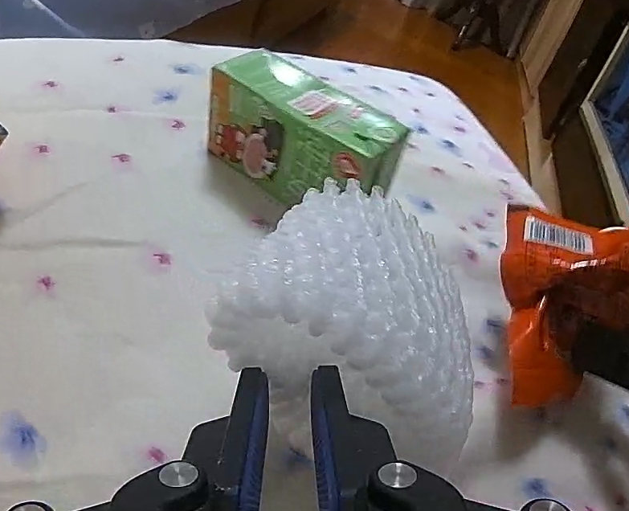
How far off is the green carton from whoever took this picture, in inches? A rough figure will do.
=> Around 7 inches.
Give me the range from the camera to pixel (x=348, y=491). Report lengths in inches. A rough figure will do.
=> Around 3 inches.
